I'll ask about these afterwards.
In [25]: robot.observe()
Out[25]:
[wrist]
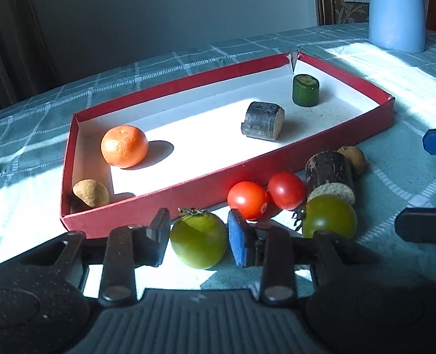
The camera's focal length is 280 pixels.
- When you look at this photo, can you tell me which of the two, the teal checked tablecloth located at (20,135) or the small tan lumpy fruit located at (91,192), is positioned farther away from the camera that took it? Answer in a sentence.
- Of the teal checked tablecloth located at (20,135) and the small tan lumpy fruit located at (91,192), the more remote from the camera is the teal checked tablecloth.
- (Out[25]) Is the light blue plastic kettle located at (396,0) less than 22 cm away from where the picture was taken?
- no
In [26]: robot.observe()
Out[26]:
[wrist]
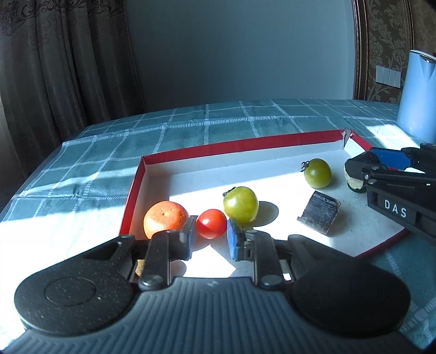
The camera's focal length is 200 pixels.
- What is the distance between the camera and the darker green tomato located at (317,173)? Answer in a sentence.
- The darker green tomato located at (317,173) lies at roughly 20.8 cm from the camera.
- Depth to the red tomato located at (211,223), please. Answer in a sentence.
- The depth of the red tomato located at (211,223) is 15.3 cm.
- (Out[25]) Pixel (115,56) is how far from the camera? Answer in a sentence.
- Pixel (115,56) has a depth from the camera of 108.9 cm.
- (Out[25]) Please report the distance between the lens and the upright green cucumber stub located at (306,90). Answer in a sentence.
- Seen from the camera, the upright green cucumber stub located at (306,90) lies at a depth of 28.8 cm.
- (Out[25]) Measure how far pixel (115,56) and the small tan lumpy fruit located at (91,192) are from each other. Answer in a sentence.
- Pixel (115,56) and the small tan lumpy fruit located at (91,192) are 111.1 cm apart.
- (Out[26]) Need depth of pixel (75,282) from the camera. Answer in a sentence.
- Along the camera's viewing axis, pixel (75,282) is 4.9 cm out.
